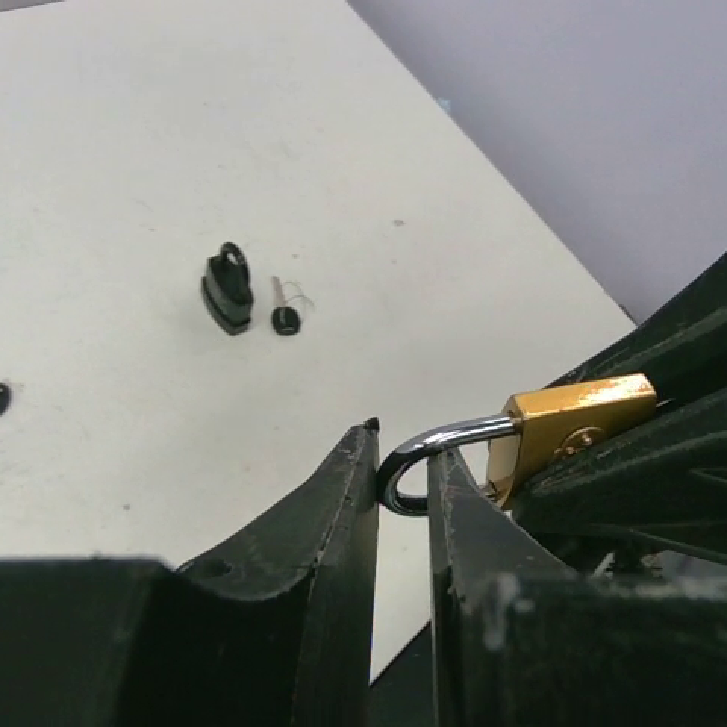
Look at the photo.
(1) Where in the image can you see a silver steel shackle?
Solution: (433, 443)
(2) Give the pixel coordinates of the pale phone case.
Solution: This image doesn't seem to have a pale phone case in it.
